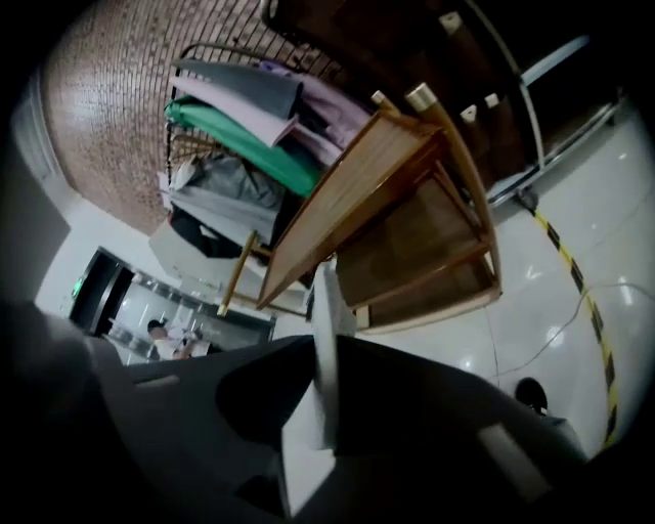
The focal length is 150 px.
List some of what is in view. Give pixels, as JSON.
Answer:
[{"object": "slipper", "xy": [331, 298]}, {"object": "table", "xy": [348, 204]}, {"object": "gold-capped post", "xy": [422, 96]}]

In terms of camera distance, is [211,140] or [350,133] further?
[211,140]

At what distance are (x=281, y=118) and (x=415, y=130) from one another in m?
0.364

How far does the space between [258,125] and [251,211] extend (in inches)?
19.25

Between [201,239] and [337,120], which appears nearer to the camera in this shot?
[337,120]

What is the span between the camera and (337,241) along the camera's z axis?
0.798ft

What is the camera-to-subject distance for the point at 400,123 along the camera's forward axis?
0.183 metres

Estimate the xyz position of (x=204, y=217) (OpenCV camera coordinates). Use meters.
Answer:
(-0.626, -0.211, 0.653)

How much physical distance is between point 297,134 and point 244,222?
1.604 ft

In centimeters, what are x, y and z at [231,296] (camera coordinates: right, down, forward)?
(-33.8, 13.4, 49.1)

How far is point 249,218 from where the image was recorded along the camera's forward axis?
75.7cm

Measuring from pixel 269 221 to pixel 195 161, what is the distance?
1.911ft

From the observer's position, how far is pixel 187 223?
0.714m

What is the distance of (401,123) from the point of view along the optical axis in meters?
0.181

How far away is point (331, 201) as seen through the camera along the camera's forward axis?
0.319 meters

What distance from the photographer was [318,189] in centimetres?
43.3

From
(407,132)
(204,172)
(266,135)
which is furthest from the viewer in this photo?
(204,172)

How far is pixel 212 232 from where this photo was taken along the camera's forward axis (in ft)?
2.666
